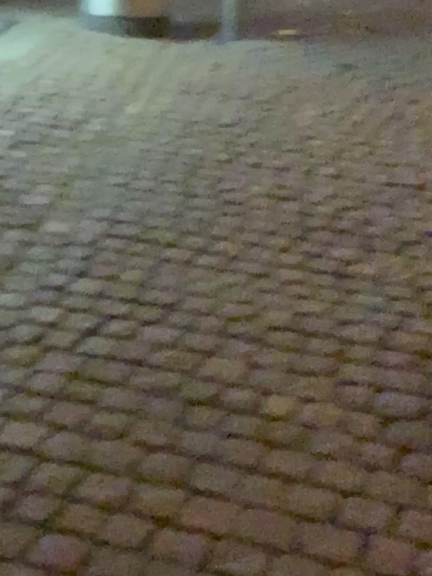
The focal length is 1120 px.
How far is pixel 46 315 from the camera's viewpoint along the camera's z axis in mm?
2858

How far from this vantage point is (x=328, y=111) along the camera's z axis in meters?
4.87

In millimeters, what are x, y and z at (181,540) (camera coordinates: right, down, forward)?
(-60, 458, 2018)

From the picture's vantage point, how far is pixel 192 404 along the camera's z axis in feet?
8.12

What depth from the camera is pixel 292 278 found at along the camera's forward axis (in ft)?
10.4

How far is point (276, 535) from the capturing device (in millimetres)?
2052

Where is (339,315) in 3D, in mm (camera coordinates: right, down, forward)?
(317, 73, 2966)

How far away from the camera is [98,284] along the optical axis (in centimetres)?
306

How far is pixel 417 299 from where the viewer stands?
3101 millimetres

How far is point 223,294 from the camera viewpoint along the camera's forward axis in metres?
3.05

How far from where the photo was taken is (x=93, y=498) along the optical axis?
212 cm
